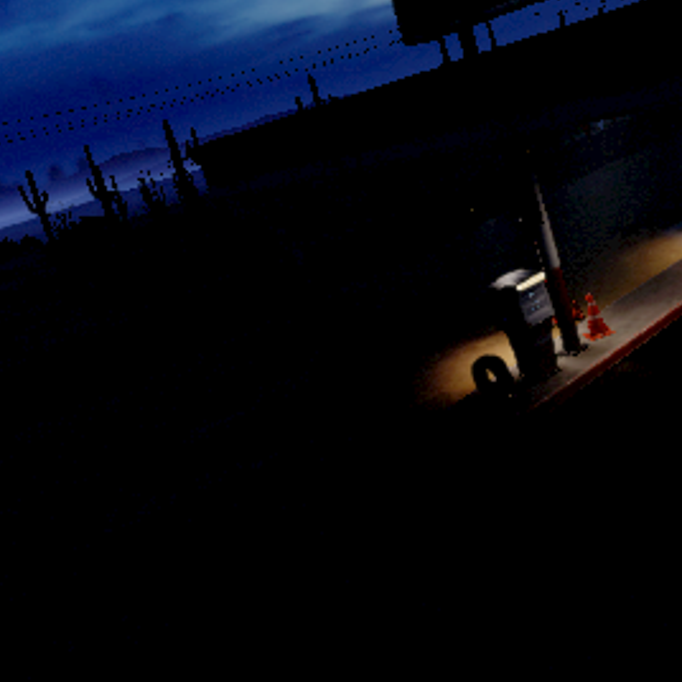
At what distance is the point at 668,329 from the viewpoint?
1265 cm

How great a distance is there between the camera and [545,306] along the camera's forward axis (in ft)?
38.5

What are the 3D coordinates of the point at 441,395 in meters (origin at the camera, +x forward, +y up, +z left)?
(13.26, -0.89, -1.62)

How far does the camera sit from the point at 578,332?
13.4 metres

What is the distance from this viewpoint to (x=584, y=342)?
42.1 ft

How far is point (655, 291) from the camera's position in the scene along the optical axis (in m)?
14.1

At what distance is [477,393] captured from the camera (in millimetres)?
12325

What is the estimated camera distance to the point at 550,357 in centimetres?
1194

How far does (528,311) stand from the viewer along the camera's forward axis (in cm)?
1154

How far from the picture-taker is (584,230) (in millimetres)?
20730
